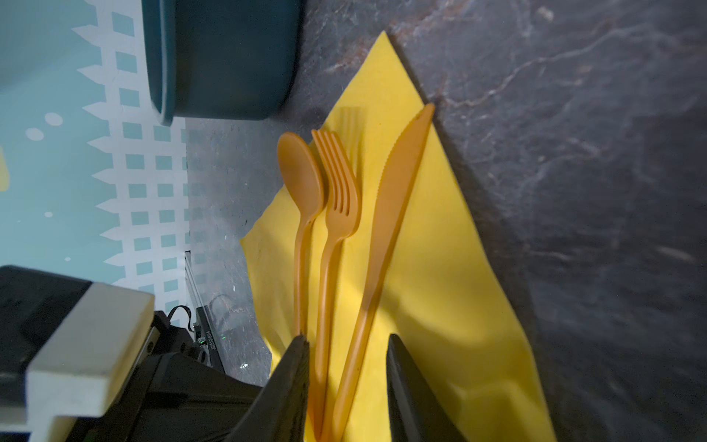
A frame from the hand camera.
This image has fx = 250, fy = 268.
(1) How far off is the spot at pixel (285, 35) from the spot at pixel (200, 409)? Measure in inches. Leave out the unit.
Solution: 7.6
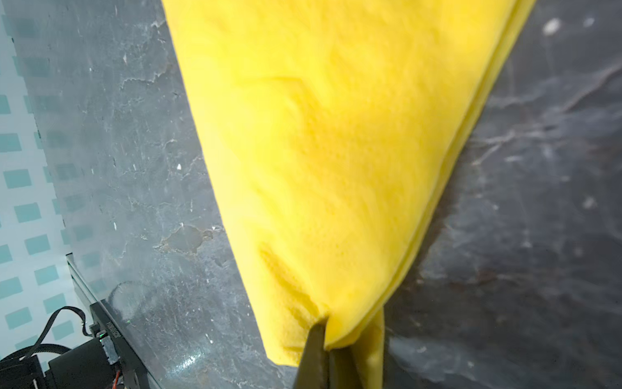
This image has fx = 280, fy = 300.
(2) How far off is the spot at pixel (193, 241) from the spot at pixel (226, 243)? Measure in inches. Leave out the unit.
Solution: 1.4
